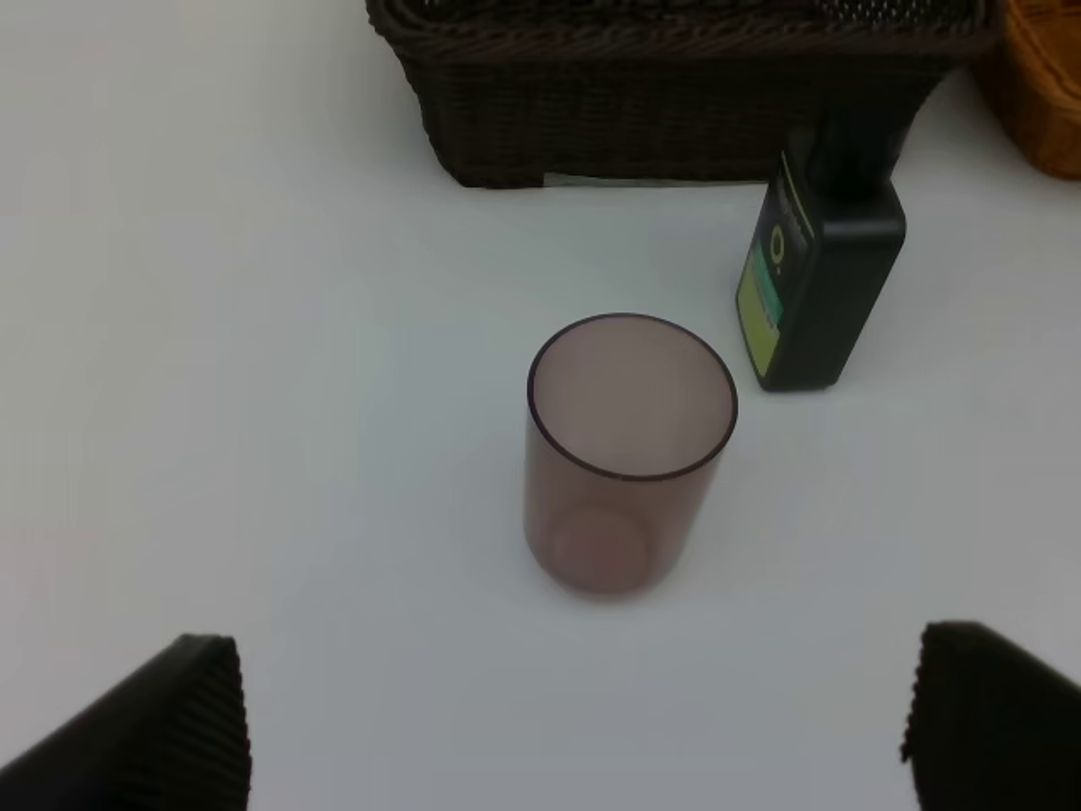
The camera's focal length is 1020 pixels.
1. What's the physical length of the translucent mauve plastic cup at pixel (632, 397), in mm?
About 107mm
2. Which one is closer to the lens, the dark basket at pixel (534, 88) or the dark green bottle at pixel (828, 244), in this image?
The dark green bottle
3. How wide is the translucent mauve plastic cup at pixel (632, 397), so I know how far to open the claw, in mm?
About 65mm
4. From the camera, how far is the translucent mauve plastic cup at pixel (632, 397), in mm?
About 385mm
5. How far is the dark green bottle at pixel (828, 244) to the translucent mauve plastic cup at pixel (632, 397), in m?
About 0.096m
